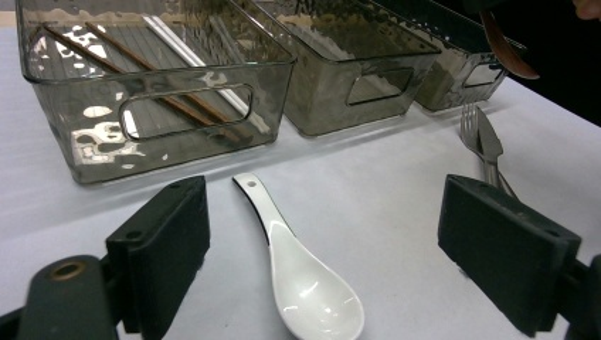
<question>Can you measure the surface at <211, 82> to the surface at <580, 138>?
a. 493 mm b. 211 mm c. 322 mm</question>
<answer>a.</answer>
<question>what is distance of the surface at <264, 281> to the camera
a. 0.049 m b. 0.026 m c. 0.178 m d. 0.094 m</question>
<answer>c.</answer>
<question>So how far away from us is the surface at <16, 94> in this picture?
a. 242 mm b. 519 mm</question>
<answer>a.</answer>
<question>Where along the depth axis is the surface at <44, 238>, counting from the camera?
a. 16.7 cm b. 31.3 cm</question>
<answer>a.</answer>
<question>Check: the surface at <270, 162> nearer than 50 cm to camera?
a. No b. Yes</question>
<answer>b.</answer>
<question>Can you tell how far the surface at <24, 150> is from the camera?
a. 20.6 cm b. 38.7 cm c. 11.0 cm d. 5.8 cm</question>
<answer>a.</answer>
